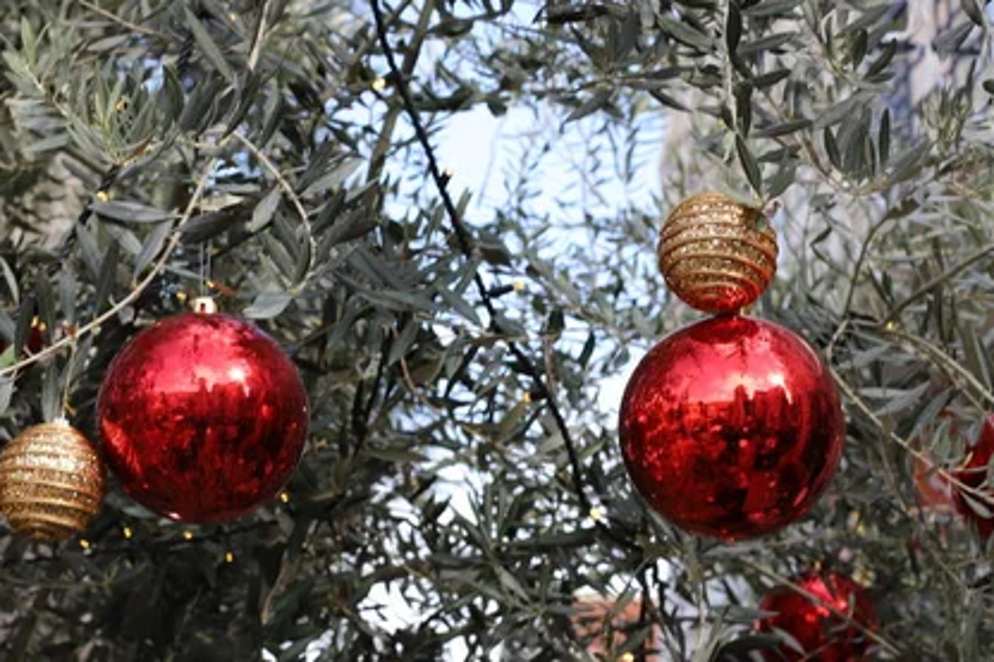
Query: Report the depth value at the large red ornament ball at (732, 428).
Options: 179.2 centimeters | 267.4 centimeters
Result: 179.2 centimeters
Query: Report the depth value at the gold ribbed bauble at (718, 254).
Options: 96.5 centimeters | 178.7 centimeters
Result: 178.7 centimeters
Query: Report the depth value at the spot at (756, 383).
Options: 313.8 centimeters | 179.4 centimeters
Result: 179.4 centimeters
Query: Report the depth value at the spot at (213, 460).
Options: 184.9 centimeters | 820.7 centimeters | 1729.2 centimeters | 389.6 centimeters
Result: 184.9 centimeters
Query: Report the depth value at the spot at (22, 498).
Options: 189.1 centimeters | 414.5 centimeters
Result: 189.1 centimeters
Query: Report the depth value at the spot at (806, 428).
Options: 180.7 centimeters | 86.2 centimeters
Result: 180.7 centimeters
